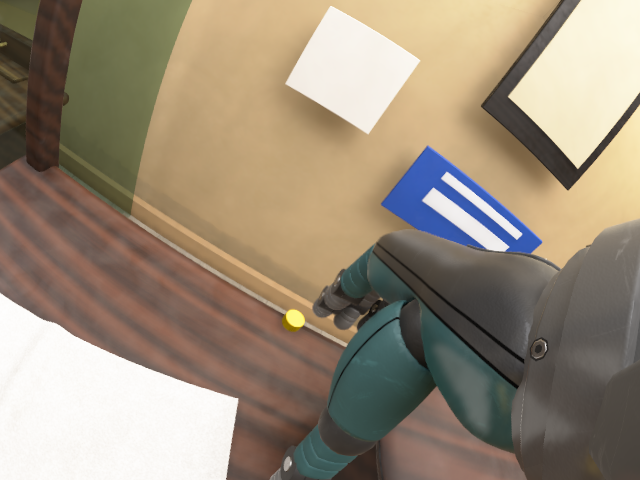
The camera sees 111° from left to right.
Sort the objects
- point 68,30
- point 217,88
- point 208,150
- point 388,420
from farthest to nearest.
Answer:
point 208,150, point 217,88, point 68,30, point 388,420

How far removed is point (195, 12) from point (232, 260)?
1043 millimetres

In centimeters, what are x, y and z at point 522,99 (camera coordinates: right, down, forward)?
(59.9, -41.5, 78.7)

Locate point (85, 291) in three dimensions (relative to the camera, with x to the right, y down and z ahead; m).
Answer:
(-0.289, 0.064, 0.332)

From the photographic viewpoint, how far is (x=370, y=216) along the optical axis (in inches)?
50.44

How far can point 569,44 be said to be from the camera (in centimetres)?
64.7

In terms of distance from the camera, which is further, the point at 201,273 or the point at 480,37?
the point at 480,37

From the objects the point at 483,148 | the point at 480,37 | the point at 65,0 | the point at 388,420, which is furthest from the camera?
the point at 483,148

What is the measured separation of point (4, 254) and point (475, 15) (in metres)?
1.253

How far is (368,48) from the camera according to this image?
82.0 centimetres

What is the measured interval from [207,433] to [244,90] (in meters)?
1.103

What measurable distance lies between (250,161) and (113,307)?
0.991 metres

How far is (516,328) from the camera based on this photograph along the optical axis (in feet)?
0.176

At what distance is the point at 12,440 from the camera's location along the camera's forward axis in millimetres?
173

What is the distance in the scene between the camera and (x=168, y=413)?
29.4 cm

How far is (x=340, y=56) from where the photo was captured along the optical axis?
2.786 ft

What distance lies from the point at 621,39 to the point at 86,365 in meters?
1.424

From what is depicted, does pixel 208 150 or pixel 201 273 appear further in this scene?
pixel 208 150

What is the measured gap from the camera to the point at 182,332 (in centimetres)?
37.4

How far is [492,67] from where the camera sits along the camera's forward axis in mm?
868

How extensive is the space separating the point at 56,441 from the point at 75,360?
0.094 metres

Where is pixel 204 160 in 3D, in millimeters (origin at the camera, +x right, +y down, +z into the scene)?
(-481, -331, 1290)
